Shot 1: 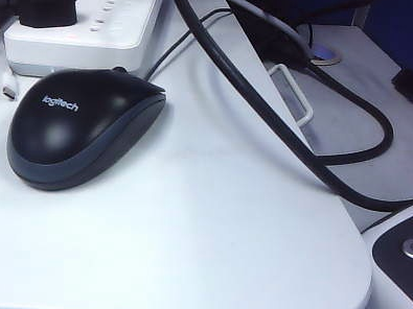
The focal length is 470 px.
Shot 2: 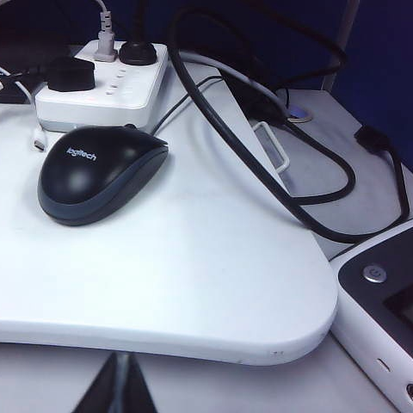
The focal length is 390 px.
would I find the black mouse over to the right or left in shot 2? Left
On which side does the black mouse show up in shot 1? Left
